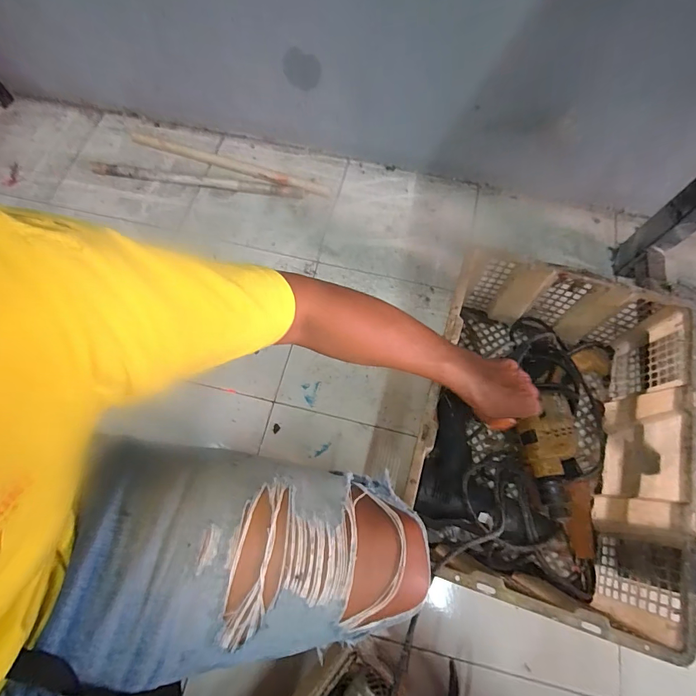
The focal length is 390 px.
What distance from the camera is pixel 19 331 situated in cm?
18.0

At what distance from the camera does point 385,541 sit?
0.369 meters

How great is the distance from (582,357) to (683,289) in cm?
18.9

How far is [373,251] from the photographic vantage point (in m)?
0.814

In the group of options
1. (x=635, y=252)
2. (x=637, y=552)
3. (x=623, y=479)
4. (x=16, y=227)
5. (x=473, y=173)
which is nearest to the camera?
(x=16, y=227)

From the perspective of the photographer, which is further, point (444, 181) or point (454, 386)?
point (444, 181)

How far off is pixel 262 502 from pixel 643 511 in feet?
1.732

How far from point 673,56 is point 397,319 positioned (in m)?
0.658

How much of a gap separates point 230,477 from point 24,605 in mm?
163

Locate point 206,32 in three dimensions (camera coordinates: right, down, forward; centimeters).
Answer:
(-27.5, -61.7, 76.6)

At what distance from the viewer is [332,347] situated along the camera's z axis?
0.420m

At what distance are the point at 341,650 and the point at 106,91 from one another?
1.214 meters

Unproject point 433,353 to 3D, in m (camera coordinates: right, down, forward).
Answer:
(0.092, 0.006, 0.424)

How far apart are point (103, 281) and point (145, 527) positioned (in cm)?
23.4

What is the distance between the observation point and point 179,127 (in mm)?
911

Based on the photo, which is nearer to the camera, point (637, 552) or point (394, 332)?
point (394, 332)

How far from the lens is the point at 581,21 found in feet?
1.994

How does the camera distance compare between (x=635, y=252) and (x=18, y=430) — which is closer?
(x=18, y=430)

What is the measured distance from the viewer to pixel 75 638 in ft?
1.010

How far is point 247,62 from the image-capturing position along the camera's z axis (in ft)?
2.645

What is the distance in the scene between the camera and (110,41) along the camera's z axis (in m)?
0.837

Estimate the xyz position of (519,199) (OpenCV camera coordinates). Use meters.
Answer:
(0.371, -0.321, 0.849)

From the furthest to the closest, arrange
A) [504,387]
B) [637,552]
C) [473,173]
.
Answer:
[473,173]
[637,552]
[504,387]
